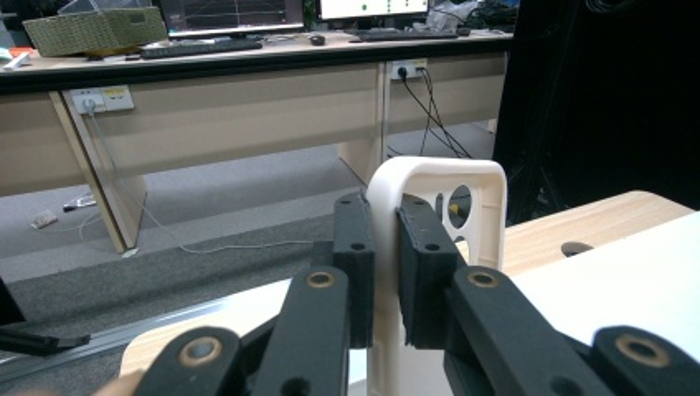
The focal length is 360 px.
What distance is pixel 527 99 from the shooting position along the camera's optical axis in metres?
1.318

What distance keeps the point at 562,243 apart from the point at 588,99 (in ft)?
3.186

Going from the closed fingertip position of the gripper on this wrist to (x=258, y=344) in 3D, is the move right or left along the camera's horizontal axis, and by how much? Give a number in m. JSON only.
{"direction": "left", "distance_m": 0.027}

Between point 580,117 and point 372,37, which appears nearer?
point 580,117

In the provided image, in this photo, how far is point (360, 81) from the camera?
1.569 meters

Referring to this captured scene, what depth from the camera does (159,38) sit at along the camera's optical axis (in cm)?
149.2

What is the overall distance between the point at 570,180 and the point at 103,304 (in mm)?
1787

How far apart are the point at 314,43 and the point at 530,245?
1.225 metres

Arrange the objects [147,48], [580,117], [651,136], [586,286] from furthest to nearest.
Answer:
[147,48] > [580,117] > [651,136] > [586,286]

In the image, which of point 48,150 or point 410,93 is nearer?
point 48,150

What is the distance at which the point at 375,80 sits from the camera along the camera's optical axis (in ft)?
5.200

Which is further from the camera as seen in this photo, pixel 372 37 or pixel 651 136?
pixel 372 37

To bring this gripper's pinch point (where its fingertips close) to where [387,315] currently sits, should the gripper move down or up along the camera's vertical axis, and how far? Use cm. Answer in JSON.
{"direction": "down", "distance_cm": 2.6}

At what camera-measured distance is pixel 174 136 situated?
4.664 ft

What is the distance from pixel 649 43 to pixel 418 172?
1.280 metres

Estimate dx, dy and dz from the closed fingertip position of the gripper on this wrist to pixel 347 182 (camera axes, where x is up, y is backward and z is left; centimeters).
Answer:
(9.9, -192.2, 1.9)

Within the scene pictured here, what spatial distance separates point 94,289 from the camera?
4.416ft

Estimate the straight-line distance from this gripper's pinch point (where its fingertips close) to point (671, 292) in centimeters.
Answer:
44.3

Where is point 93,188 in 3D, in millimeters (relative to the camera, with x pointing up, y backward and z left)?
(37, -1368, 985)

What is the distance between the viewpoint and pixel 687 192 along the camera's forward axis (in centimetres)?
100.3

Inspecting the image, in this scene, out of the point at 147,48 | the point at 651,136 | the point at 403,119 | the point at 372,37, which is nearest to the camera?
the point at 651,136

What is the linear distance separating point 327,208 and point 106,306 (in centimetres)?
98.6

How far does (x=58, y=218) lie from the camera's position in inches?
69.11

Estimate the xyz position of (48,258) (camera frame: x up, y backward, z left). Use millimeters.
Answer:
(-253, -1505, 1274)

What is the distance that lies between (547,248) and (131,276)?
58.19 inches

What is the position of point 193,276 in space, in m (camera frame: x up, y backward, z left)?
(-0.305, -1.398, 0.608)

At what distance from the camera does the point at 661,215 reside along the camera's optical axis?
21.32 inches
